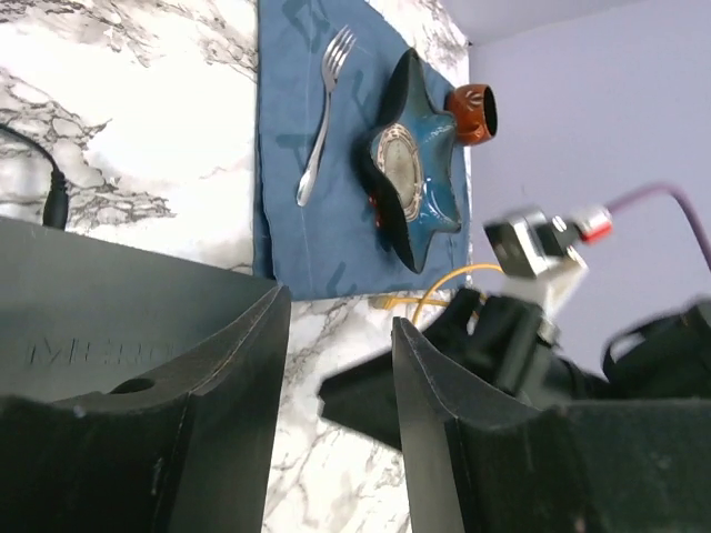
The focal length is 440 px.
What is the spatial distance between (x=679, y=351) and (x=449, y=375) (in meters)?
0.194

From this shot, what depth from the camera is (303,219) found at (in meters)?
0.332

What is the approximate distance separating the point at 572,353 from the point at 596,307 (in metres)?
0.082

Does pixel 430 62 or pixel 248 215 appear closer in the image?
pixel 248 215

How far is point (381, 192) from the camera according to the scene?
41.2 centimetres

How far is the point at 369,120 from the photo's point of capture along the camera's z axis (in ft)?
1.349

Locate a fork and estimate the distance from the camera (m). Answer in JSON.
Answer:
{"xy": [331, 72], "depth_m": 0.366}

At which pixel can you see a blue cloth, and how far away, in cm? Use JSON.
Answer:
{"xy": [283, 167], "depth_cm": 31.6}

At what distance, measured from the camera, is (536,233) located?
25.4 cm

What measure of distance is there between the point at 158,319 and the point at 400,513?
1.328ft

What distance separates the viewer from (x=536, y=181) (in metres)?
0.707

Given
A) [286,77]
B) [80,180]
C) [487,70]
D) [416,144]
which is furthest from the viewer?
[487,70]

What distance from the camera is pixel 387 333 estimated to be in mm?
467

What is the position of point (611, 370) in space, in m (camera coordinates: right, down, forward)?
(0.148, 0.058, 0.252)

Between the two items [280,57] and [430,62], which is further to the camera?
[430,62]

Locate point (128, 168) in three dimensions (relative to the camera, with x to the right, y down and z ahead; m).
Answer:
(-0.120, -0.054, 0.226)

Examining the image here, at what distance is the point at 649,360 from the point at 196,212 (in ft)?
0.887

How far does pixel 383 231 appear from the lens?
0.441 m

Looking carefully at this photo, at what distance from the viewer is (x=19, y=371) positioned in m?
0.164
